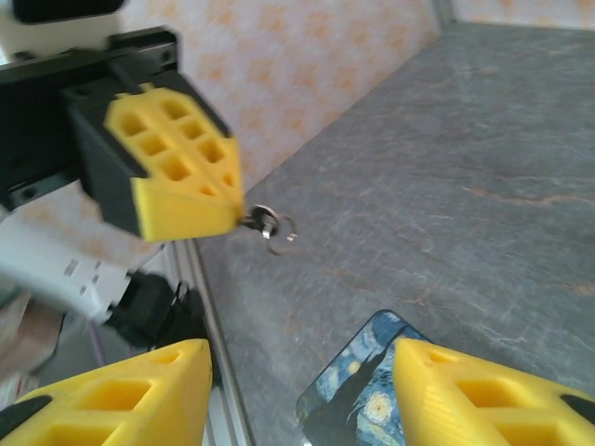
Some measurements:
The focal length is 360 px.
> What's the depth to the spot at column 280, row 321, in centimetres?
49 centimetres
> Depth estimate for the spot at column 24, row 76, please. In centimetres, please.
13 centimetres
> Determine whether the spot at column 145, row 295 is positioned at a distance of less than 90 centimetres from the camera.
Yes
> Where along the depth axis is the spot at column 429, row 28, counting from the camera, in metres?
0.80 metres
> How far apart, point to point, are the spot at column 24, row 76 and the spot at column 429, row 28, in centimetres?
85 centimetres
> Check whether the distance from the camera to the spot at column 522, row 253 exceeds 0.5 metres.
No
